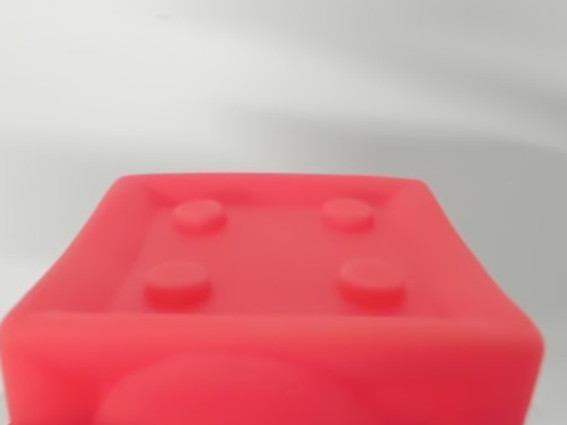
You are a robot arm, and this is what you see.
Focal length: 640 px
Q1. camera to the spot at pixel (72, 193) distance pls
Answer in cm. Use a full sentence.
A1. The spot at pixel (72, 193) lies at roughly 19.7 centimetres from the camera.

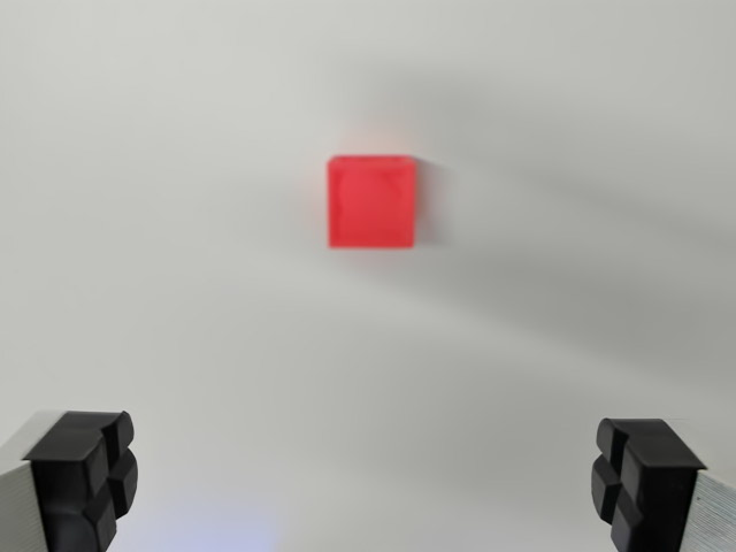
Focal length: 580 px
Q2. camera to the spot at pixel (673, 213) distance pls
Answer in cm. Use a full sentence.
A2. The spot at pixel (673, 213) lies at roughly 41.3 centimetres from the camera.

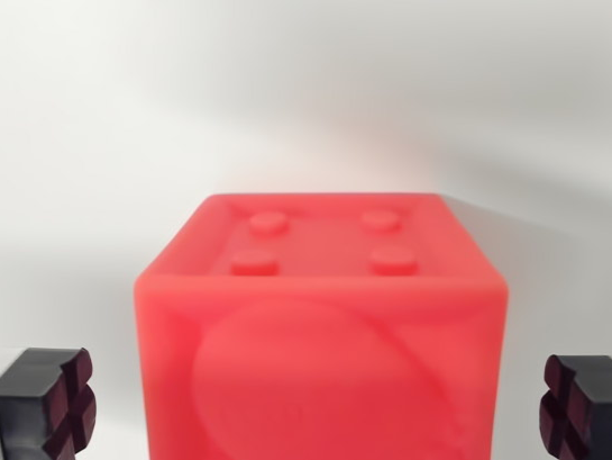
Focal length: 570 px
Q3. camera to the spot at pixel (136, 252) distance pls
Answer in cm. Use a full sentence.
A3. The spot at pixel (136, 252) lies at roughly 13.8 centimetres from the camera.

